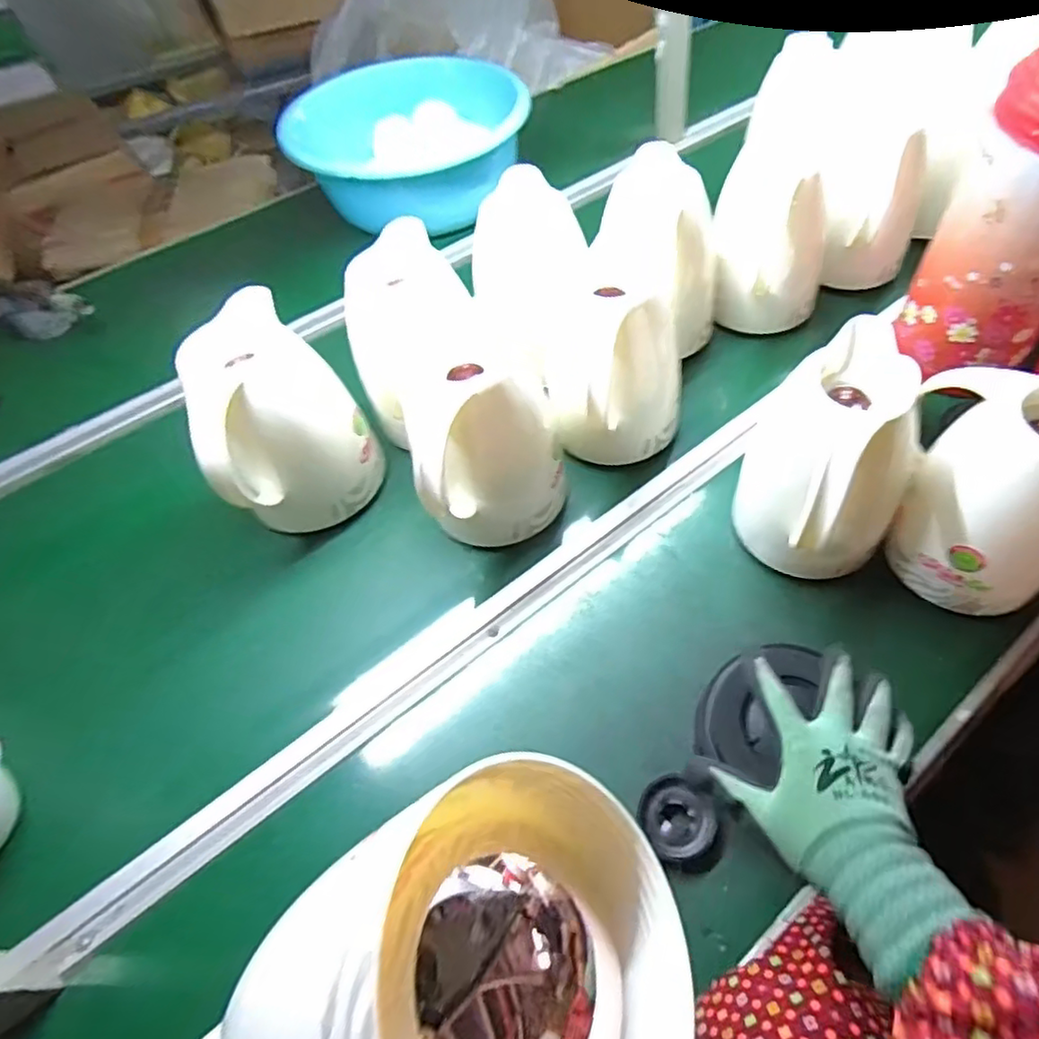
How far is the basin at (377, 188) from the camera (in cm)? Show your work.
Edge pixels: (276, 124), (526, 122)
Real size ≈ 42.0 cm
Apparent size = √((526 - 276)² + (124 - 122)²) = 250 px
Focal length ≈ 630 px
Distance from the camera = focal length × real size / apparent size = 630 × 42.0 / 250 = 105.8 cm
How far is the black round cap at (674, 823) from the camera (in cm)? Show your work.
Edge pixels: (680, 776), (680, 872)
Real size ≈ 8.0 cm
Apparent size = 872 - 776 = 96 px
Distance from the camera = focal length × real size / apparent size = 630 × 8.0 / 96 = 52.5 cm
